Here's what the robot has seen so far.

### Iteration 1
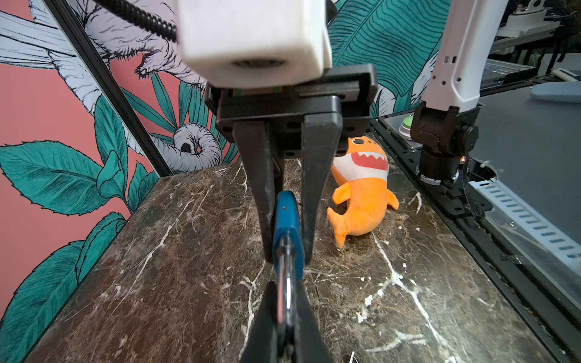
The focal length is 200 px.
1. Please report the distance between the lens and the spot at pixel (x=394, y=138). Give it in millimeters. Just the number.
568
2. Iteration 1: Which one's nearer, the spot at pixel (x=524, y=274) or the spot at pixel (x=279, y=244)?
spot at pixel (x=279, y=244)

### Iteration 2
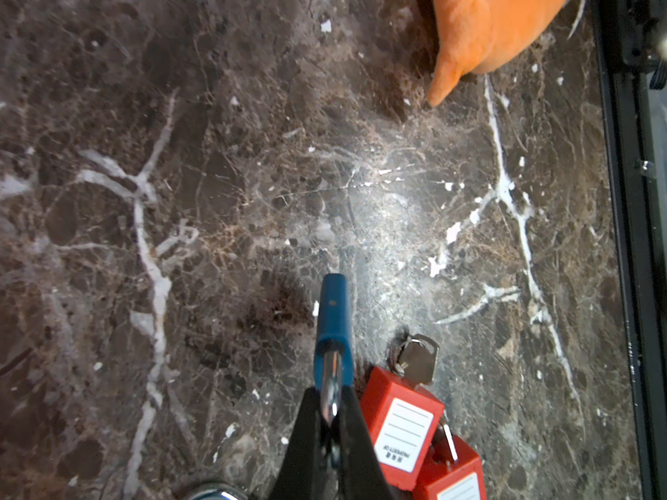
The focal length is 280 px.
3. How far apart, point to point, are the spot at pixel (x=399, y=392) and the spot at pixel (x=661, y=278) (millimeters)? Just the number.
277
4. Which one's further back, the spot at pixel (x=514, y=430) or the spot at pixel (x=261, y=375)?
spot at pixel (x=514, y=430)
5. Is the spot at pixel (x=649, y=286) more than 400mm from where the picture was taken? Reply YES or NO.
NO
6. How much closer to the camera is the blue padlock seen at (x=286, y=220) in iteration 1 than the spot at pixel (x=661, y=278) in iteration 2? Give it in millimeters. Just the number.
149
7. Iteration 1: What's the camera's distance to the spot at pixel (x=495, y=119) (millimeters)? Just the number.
523
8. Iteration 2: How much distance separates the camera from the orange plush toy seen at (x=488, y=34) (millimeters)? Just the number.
133
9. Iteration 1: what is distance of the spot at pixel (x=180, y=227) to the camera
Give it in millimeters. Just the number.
485
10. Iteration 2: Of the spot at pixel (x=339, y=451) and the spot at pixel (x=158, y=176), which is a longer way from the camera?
spot at pixel (x=158, y=176)
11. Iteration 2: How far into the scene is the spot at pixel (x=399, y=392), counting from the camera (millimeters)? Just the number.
149
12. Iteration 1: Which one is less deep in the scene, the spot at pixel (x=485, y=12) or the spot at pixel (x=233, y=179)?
spot at pixel (x=485, y=12)
